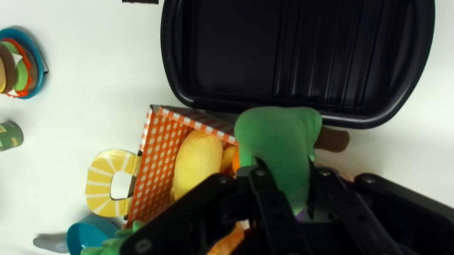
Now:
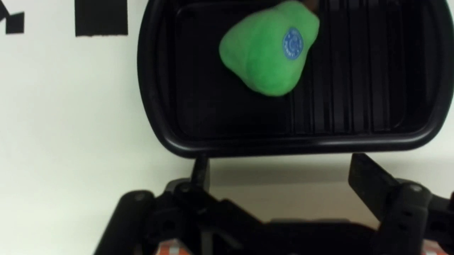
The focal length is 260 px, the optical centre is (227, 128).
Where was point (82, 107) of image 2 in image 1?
[126, 58]
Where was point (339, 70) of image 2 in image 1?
[324, 50]
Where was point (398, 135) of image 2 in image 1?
[354, 115]
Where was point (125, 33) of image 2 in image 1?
[156, 2]
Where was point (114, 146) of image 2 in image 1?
[146, 90]
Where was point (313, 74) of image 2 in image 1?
[301, 52]
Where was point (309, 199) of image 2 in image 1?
hidden
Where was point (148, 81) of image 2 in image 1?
[167, 47]
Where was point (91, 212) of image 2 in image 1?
[132, 132]
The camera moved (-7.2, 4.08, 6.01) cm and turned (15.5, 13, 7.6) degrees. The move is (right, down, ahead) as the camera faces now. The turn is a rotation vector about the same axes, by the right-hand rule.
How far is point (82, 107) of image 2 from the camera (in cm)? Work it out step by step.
Match in image 1: (126, 58)
Lens distortion: small
Without the rotation = (126, 58) rotated by (-15.5, -13, -7.6) degrees = (50, 145)
Disparity in y = 145 - 107 = 38 px
Pixels from centre = 145 - 128 = 17 px
Depth = (focal length * move down - pixels from centre * move ahead) / disparity = (260 * 4.08 - 17 * 6.01) / 38 = (1060.8 - 102.17) / 38 = 958.63 / 38 = 25.2 cm
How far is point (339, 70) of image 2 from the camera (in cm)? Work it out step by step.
Match in image 1: (324, 50)
Lens distortion: small
Without the rotation = (324, 50) rotated by (-15.5, -13, -7.6) degrees = (253, 117)
Disparity in x = 253 - 339 = -86 px
Pixels from centre = 253 - 227 = 26 px
Depth = (focal length * move right - pixels from centre * move ahead) / disparity = (260 * (-7.2) - 26 * 6.01) / (-86) = (-1872 - 156.26) / (-86) = -2028.26 / (-86) = 23.6 cm
